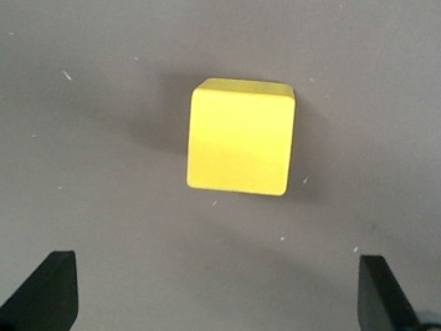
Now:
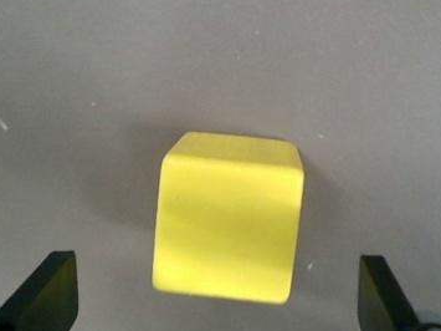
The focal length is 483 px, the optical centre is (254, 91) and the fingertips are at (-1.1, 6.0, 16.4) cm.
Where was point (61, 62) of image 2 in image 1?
[110, 27]
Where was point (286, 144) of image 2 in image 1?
[284, 86]
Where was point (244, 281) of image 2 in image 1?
[252, 180]
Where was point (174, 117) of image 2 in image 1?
[198, 67]
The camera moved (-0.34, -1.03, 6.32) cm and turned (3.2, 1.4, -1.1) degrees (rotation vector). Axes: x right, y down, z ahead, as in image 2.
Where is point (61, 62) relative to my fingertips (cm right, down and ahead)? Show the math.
Same point in image 1: (110, 27)
Lens distortion: small
Without the rotation = (110, 27) rotated by (-3.2, -1.4, 1.1) degrees = (99, 51)
Parallax in x = 99 − 61 = 38 px
Pixels from centre = 99 − 254 = -155 px
Depth = (focal length × move right − pixels from centre × move ahead) ÷ parallax = (483 × (-0.34) − (-155) × 6.32) ÷ 38 = (-164.22 − (-979.6)) ÷ 38 = 815.38 ÷ 38 = 21.5 cm
Right of the camera = (x − centre x) × depth ÷ focal length = (61 − 254) × 21.5 ÷ 483 = -8.6 cm
Down from the camera = (y − centre y) × depth ÷ focal length = (62 − 91) × 21.5 ÷ 483 = -1.3 cm
Offset = (right, down, depth) − fingertips = (-8.6, -1.3, 21.5) − (-1.1, 6.0, 16.4) = (-7.5, -7.3, 5.1) cm
Would the fingertips close on that exact spot? no
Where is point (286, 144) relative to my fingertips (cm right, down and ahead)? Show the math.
Same point in image 1: (284, 86)
Lens distortion: small
Without the rotation = (284, 86) rotated by (-3.2, -1.4, 1.1) degrees = (272, 113)
Parallax in y = 113 − 144 = -31 px
Pixels from centre = 113 − 91 = 22 px
Depth = (focal length × move down − pixels from centre × move ahead) ÷ parallax = (483 × (-1.03) − 22 × 6.32) ÷ (-31) = (-497.49 − 139.04) ÷ (-31) = -636.53 ÷ (-31) = 20.5 cm
Right of the camera = (x − centre x) × depth ÷ focal length = (286 − 254) × 20.5 ÷ 483 = 1.4 cm
Down from the camera = (y − centre y) × depth ÷ focal length = (144 − 91) × 20.5 ÷ 483 = 2.2 cm
Offset = (right, down, depth) − fingertips = (1.4, 2.2, 20.5) − (-1.1, 6.0, 16.4) = (2.5, -3.8, 4.1) cm
Would the fingertips close on that exact spot? no
